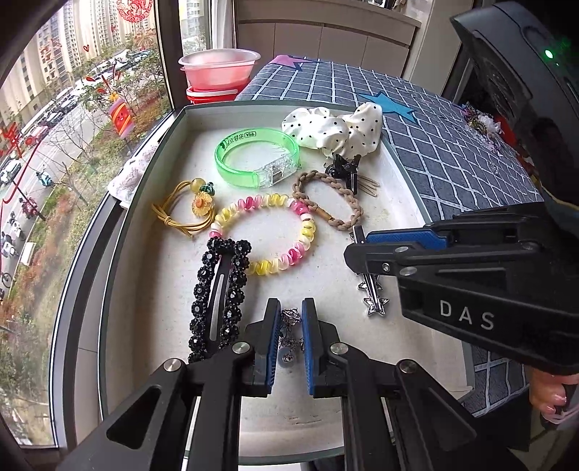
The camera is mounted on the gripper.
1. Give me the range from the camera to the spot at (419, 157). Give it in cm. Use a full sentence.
From the viewpoint of this photo, the spot at (419, 157) is 23.8 cm away.
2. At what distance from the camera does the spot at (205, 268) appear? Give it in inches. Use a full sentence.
From where the picture was taken, the spot at (205, 268) is about 4.8 in away.
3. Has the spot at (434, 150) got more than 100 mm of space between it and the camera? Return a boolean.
True
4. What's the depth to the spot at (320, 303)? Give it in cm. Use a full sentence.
The spot at (320, 303) lies at roughly 13.5 cm from the camera.
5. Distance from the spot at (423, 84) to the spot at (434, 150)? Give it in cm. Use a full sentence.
The actual distance between the spot at (434, 150) and the spot at (423, 84) is close to 133.1 cm.
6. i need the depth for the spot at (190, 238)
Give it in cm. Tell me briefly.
The spot at (190, 238) sits 14.8 cm from the camera.
